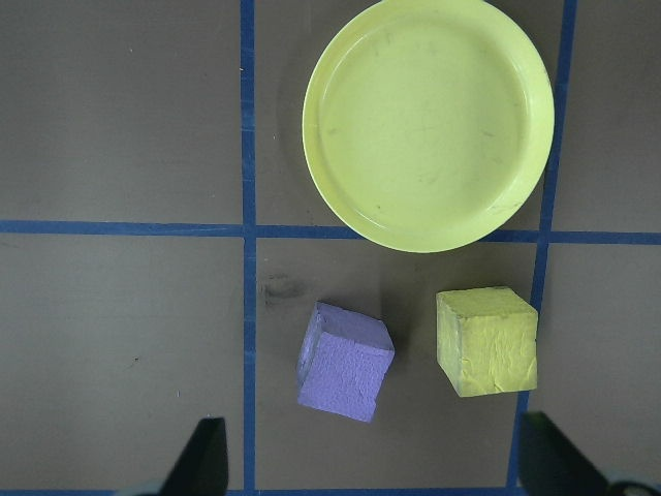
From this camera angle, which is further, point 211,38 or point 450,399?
point 450,399

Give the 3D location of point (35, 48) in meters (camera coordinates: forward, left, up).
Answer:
(0.339, 0.214, 0.142)

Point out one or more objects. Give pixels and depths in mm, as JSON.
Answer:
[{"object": "yellow block", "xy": [486, 341], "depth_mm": 341}, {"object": "purple block", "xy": [344, 362], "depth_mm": 336}, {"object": "yellow plate", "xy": [429, 122], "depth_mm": 361}]

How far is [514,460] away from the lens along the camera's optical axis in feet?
1.411

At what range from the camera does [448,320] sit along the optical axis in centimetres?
36.3

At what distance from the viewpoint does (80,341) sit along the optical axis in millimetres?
387

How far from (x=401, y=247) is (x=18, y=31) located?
316 mm

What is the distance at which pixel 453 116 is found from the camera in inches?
14.20

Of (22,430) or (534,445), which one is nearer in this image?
(534,445)

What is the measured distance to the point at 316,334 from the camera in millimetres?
349

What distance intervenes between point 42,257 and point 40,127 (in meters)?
0.099

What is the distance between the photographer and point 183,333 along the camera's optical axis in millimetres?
390

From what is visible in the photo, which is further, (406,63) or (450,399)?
(450,399)

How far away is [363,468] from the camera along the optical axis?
42.5 cm

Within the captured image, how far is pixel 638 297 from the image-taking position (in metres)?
0.402

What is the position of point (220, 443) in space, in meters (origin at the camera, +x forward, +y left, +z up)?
(0.136, 0.033, -0.056)

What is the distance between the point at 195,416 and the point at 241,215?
179mm

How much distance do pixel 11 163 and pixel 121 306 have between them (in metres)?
0.133
